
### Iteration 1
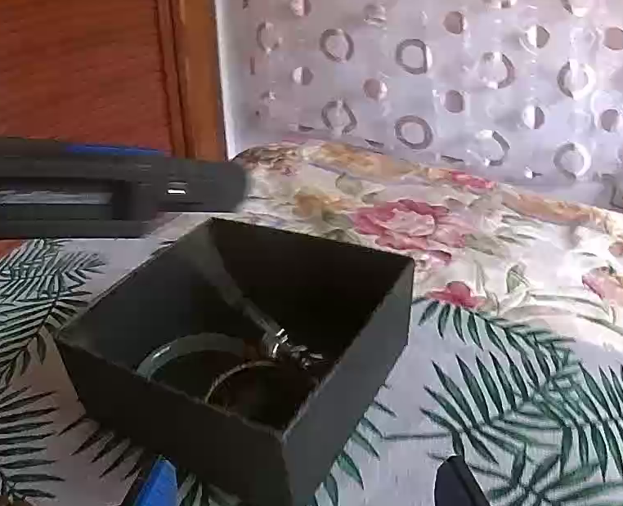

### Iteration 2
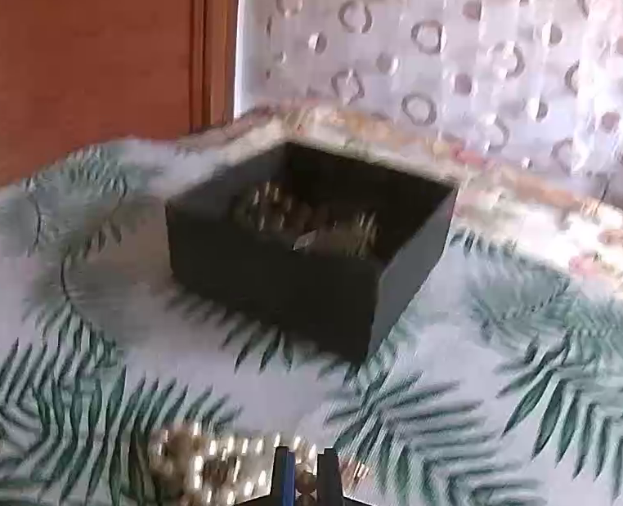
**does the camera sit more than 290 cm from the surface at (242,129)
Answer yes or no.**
no

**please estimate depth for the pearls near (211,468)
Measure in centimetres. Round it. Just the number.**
17

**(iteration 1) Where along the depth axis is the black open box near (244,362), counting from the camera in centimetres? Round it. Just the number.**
26

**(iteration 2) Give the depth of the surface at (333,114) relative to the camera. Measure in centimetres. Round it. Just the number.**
146

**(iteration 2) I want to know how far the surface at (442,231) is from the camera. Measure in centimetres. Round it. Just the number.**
30

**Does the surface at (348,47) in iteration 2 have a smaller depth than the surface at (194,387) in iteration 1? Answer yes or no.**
no

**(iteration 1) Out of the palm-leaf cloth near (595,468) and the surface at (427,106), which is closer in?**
palm-leaf cloth near (595,468)

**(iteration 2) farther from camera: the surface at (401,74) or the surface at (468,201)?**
surface at (401,74)

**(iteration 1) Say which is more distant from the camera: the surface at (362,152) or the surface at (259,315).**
surface at (362,152)

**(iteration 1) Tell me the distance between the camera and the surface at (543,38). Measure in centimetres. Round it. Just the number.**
162

